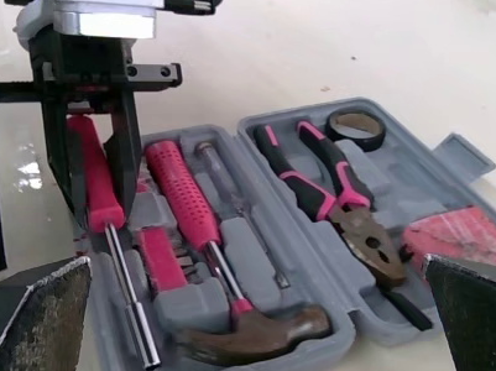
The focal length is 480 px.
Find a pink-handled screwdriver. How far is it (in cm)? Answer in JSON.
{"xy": [105, 212], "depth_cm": 26.4}
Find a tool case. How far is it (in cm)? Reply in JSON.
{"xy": [416, 181], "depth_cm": 32.7}
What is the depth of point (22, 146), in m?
0.37
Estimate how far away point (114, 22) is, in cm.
20.2
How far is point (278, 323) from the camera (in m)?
0.24
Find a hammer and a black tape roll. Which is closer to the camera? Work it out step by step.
Hammer: at (259, 338), depth ≈ 23.5 cm
Black tape roll: at (344, 121), depth ≈ 37.0 cm
Compare the depths: 23.5 < 37.0
Closer to the camera: hammer
